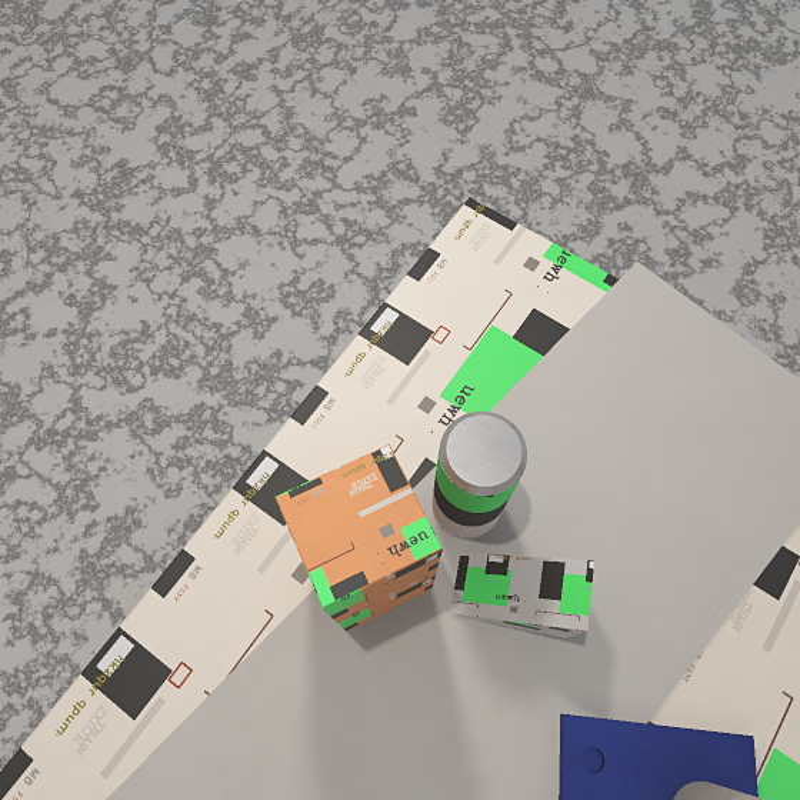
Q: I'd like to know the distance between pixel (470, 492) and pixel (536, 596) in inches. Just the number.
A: 4.4
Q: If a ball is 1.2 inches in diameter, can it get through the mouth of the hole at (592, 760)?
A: no
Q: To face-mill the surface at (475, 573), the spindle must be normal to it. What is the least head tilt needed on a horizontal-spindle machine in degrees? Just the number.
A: 52
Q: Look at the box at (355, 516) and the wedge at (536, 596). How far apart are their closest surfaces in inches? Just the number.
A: 0.6
